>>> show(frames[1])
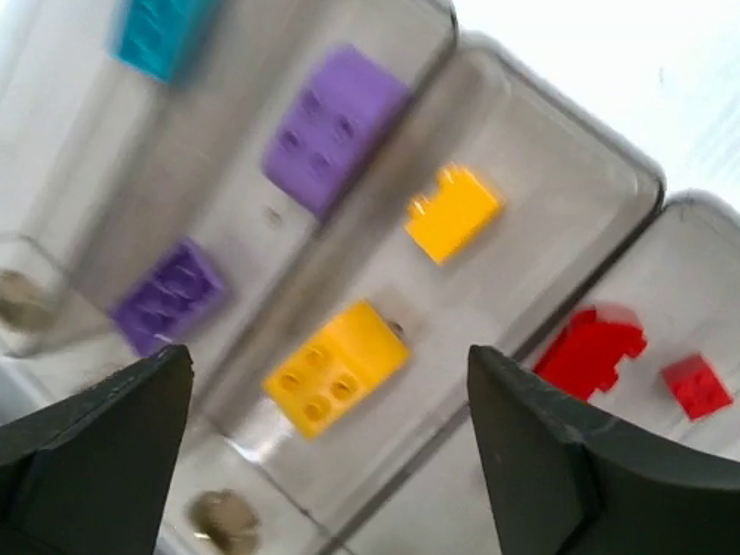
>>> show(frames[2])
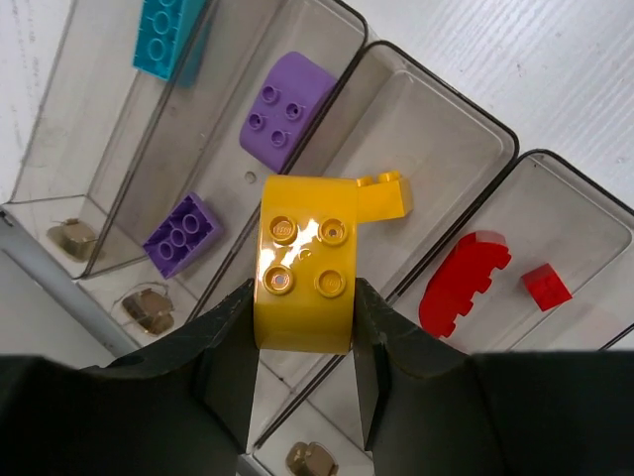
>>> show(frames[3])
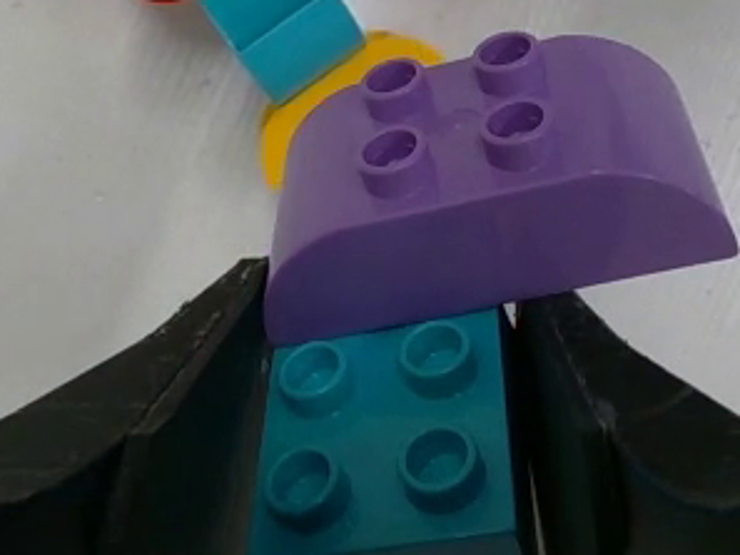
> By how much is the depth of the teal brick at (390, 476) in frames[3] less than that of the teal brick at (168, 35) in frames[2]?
128 mm
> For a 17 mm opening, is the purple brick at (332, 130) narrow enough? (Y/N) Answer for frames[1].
N
